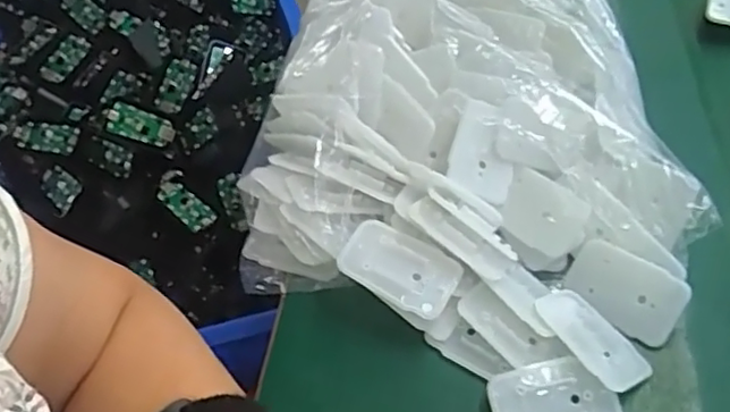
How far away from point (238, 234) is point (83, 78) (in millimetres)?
252

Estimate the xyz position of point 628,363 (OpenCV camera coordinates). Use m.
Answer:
(0.151, 0.090, 0.380)

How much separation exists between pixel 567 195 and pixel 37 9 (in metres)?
0.71

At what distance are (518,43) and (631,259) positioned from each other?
17.3 cm

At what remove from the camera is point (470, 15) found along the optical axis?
1.647 feet

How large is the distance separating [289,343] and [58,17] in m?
0.59

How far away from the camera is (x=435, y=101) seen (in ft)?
1.53

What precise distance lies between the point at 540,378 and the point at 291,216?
18.0cm

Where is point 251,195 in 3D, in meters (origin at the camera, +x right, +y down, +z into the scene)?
(-0.075, -0.007, 0.462)

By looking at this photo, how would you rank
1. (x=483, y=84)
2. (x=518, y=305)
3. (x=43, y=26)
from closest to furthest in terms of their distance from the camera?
(x=518, y=305) → (x=483, y=84) → (x=43, y=26)

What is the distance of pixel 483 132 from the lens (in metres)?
0.44

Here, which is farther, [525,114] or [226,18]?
[226,18]

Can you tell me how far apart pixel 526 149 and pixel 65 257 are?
27.7cm

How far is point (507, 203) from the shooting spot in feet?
1.44

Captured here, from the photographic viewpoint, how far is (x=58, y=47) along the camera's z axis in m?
0.79

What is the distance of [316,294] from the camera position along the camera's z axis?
0.44 metres

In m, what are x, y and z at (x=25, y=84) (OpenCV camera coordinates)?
(-0.371, -0.135, 0.772)

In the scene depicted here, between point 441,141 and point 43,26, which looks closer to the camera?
point 441,141

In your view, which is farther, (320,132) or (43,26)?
(43,26)

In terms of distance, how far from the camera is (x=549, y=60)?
0.47 meters

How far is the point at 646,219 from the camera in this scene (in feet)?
1.34

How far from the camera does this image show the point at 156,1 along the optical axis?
2.772 feet

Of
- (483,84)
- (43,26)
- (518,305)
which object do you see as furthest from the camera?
(43,26)
